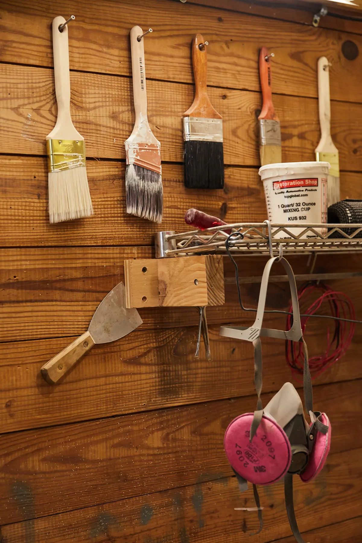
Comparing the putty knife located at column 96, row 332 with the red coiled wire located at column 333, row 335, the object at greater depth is the red coiled wire.
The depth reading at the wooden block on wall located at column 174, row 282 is 1.18 m.
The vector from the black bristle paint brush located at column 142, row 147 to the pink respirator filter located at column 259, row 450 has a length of 0.49 m.
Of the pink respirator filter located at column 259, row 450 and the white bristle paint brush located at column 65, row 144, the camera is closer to the pink respirator filter.
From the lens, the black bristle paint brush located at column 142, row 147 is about 1.23 m away.
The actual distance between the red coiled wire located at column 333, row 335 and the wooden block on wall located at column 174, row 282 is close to 0.38 m.
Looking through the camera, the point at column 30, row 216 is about 1.19 m away.
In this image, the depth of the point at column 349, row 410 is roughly 1.43 m.
